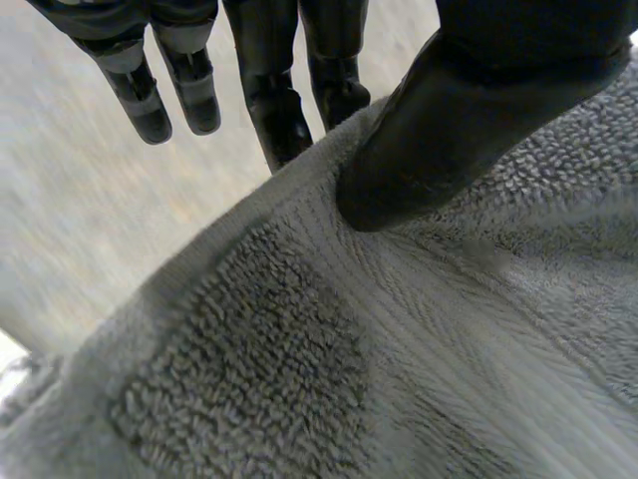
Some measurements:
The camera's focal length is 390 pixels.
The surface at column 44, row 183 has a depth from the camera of 470 millimeters.
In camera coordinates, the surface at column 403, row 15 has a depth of 589 millimeters.
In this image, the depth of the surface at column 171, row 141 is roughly 509 millimeters.
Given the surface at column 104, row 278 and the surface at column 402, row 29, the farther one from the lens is the surface at column 402, row 29.
